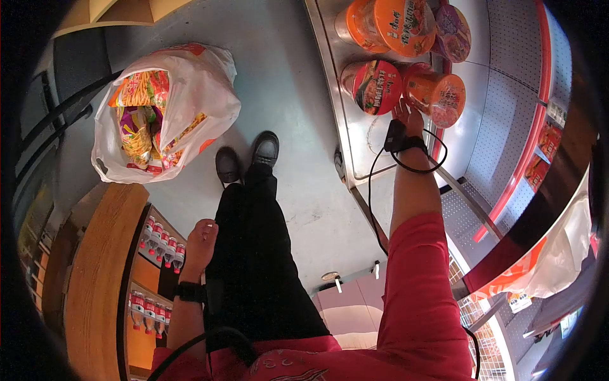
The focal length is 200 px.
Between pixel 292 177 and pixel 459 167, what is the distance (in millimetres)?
926

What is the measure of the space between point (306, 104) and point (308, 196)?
0.443 meters

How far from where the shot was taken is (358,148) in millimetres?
616

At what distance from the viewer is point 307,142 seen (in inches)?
30.15

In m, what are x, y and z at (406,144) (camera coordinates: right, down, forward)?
(0.184, -0.080, 0.329)

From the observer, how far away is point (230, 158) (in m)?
0.682

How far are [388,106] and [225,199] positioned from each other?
0.609 meters

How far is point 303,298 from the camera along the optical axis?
16.93 inches

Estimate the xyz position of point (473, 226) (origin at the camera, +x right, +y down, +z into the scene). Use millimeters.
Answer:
(981, 235, 830)

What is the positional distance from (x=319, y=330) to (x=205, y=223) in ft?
1.252

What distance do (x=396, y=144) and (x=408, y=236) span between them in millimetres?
177

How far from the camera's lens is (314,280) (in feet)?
5.666

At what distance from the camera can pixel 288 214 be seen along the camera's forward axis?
995 millimetres

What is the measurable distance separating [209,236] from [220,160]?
40.2 centimetres

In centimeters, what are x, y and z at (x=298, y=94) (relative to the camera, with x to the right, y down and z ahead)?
(-3.4, -32.4, 62.9)

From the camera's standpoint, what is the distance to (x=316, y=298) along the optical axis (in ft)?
5.681

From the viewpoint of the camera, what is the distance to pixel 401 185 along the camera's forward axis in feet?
0.963

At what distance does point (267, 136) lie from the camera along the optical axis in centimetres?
68.5
